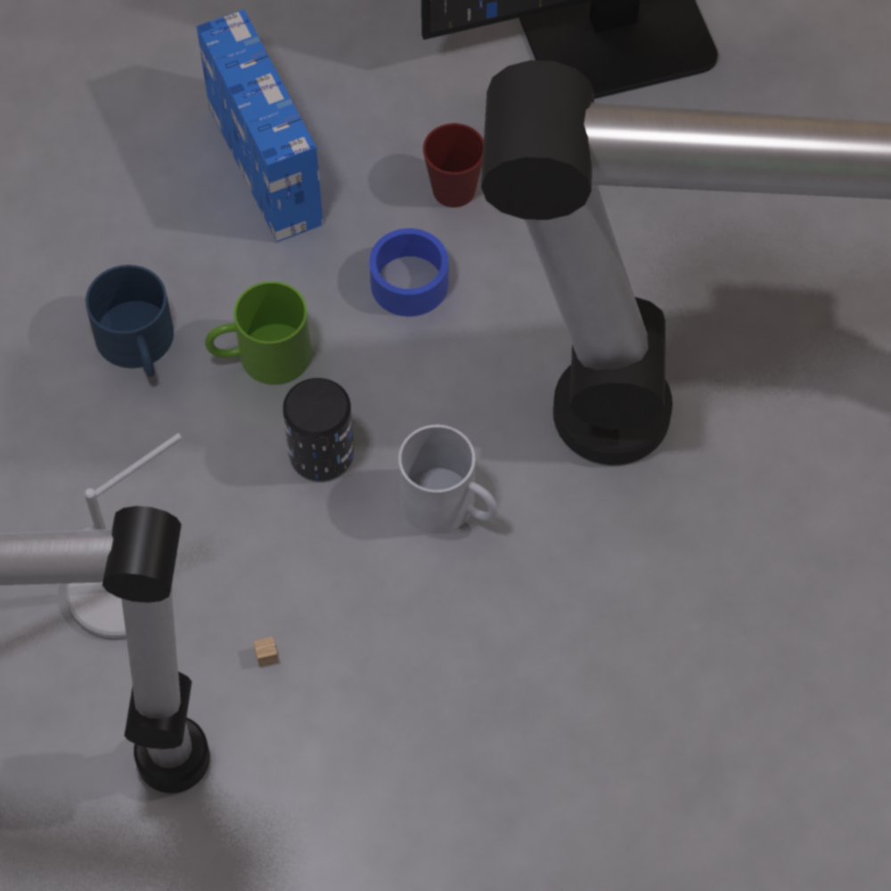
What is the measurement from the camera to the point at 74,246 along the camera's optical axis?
266.5 cm

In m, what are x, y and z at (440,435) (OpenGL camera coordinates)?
(-0.005, 0.011, -2.450)

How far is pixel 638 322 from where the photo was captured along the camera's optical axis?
2364mm

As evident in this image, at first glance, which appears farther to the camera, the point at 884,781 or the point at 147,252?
the point at 147,252

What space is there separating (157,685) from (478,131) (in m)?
0.927

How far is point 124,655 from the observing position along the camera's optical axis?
7.920 ft

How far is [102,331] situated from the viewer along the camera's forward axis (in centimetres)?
252.7

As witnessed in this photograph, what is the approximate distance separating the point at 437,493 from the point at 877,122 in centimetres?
60.0

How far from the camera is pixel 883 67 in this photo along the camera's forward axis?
2790mm

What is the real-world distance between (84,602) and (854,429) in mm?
881

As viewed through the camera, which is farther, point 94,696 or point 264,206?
point 264,206

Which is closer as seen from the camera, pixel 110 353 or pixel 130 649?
pixel 130 649

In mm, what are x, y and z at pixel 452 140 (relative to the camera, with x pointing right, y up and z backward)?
(8, 362, -2666)

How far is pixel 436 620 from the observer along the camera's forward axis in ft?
7.983

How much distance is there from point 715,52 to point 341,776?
1042 millimetres

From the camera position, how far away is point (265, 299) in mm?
2560

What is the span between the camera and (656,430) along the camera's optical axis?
2.505 m
